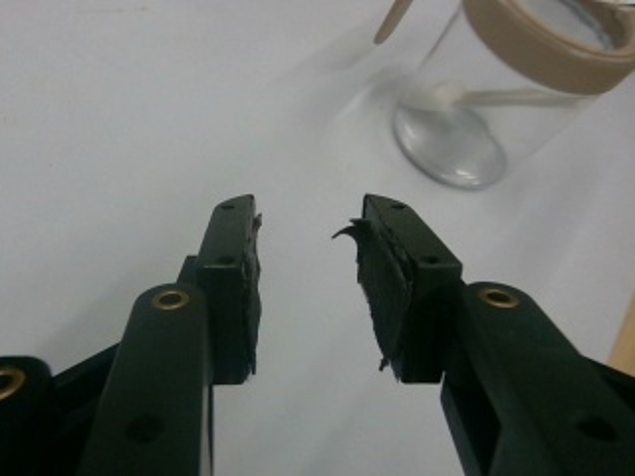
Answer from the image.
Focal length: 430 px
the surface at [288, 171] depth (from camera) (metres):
0.225
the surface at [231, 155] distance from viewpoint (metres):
0.218
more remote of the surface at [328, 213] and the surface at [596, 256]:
surface at [596, 256]
